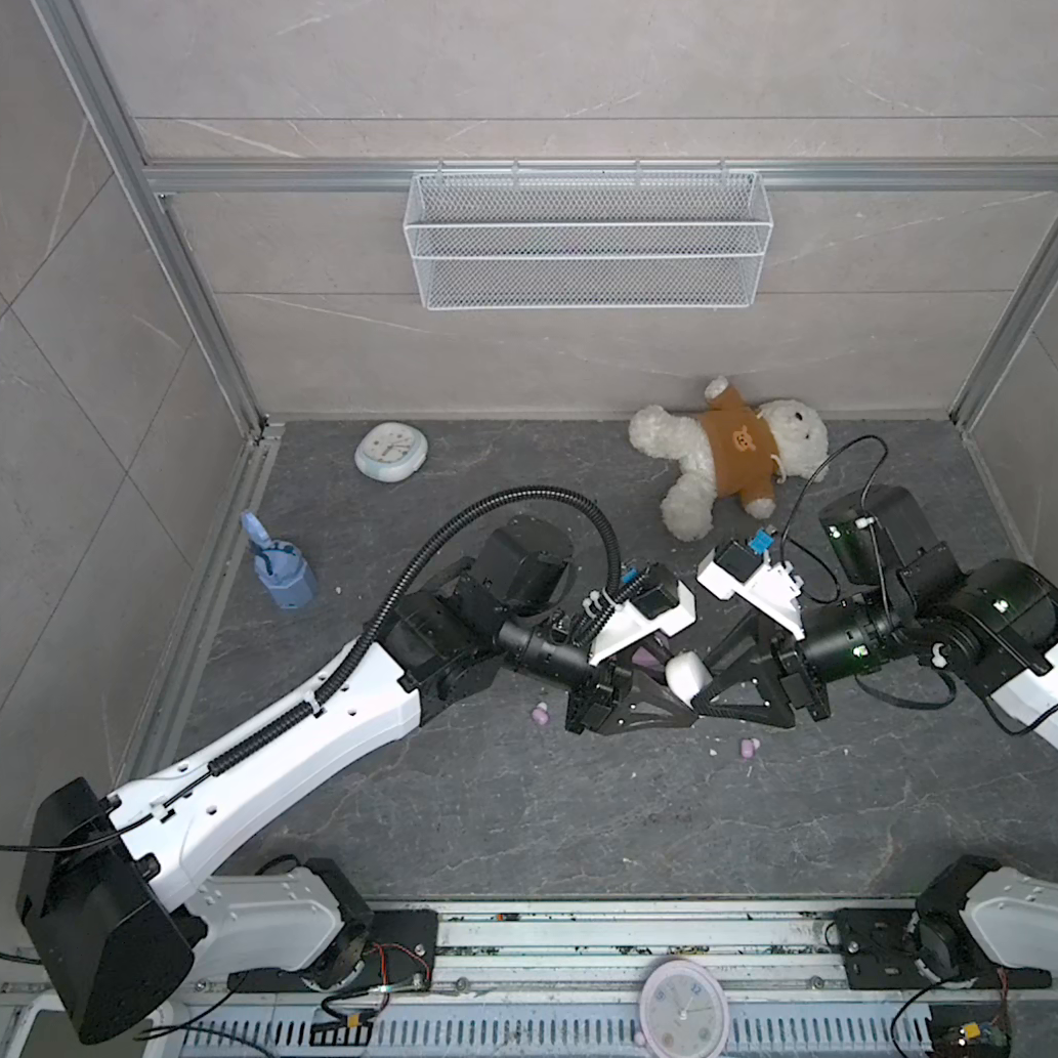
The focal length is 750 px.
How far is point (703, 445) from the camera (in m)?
1.085
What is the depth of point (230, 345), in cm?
115.0
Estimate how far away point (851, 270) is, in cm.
107.2
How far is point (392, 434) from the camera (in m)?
1.172
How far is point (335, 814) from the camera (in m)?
0.844
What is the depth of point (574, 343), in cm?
117.1
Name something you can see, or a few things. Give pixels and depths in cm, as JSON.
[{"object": "white wire mesh basket", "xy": [470, 239], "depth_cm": 91.5}]
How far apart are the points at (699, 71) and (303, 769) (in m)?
0.821
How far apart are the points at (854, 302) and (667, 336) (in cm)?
28.2
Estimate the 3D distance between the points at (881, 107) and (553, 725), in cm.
84.0
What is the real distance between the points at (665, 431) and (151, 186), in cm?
73.0
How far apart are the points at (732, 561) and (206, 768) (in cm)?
38.1
